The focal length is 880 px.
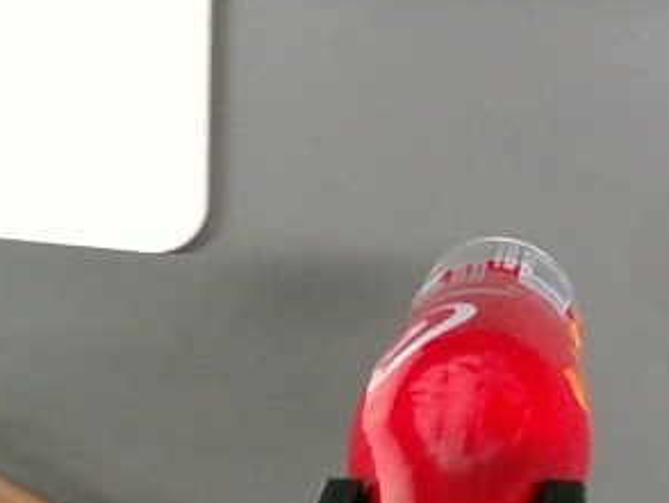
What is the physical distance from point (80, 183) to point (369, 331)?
20.1 cm

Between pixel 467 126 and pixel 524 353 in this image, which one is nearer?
pixel 524 353

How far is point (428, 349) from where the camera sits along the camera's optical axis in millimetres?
173

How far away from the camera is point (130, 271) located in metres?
0.59

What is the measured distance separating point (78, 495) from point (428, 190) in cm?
31.9

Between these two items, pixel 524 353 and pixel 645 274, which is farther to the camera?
pixel 645 274

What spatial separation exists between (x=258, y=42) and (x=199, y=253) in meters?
0.14

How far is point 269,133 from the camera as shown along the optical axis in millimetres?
547

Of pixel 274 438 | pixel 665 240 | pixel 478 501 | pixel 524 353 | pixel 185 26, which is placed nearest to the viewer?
pixel 478 501

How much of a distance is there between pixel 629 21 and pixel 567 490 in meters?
0.40

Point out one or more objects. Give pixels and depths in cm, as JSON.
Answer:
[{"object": "bottle", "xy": [469, 422], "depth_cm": 15.2}]

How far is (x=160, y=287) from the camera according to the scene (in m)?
0.59

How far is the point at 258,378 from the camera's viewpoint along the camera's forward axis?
585mm

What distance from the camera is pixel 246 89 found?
54.4 centimetres

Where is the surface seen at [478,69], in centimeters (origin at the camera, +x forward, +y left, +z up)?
(50.9, -8.5, 10.8)

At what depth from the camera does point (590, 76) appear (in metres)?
0.49

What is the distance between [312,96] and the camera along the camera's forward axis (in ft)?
1.76

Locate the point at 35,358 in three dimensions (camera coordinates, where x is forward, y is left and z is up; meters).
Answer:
(0.617, 0.191, -0.069)
